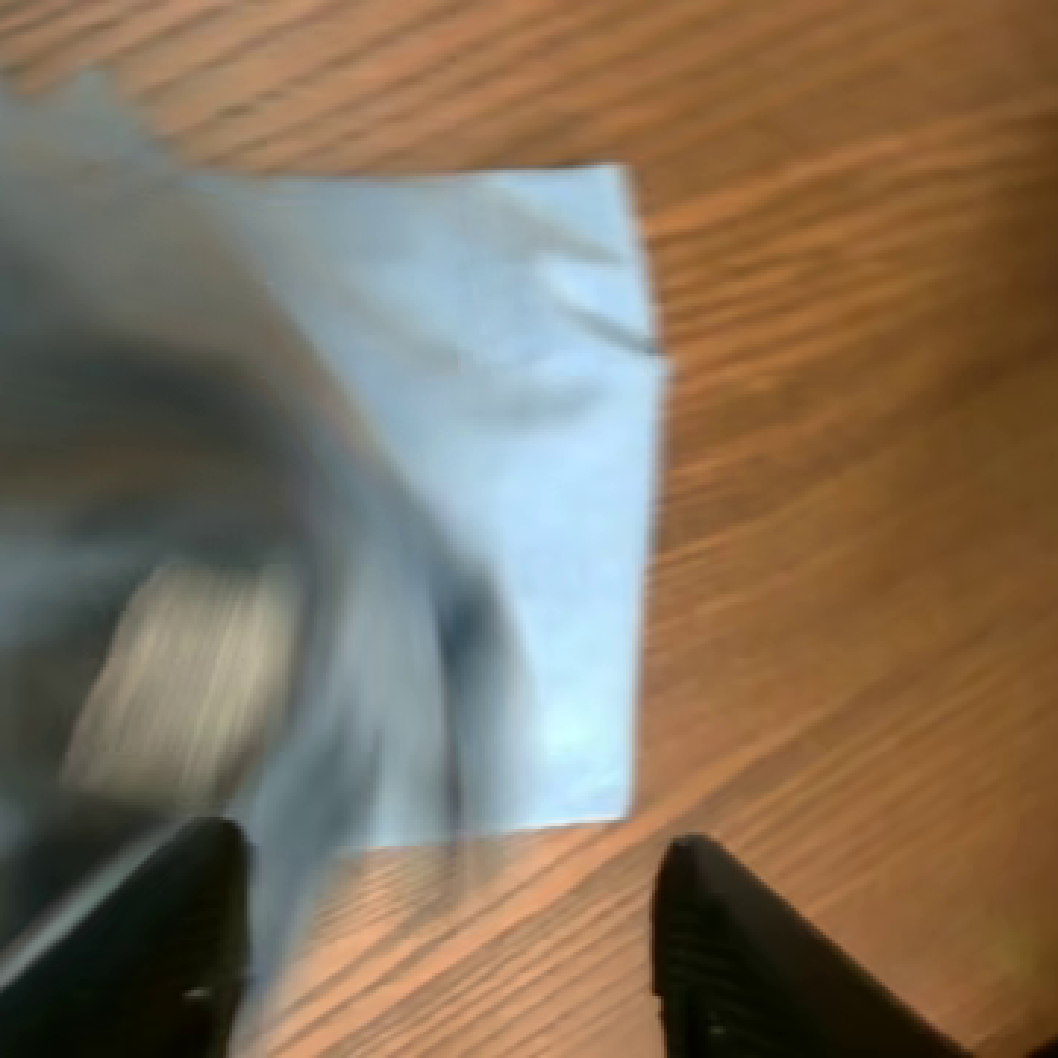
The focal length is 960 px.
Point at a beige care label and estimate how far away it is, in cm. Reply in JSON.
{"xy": [183, 709], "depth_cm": 23.6}
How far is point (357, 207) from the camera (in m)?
0.222
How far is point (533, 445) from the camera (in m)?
0.250
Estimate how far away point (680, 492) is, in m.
0.267
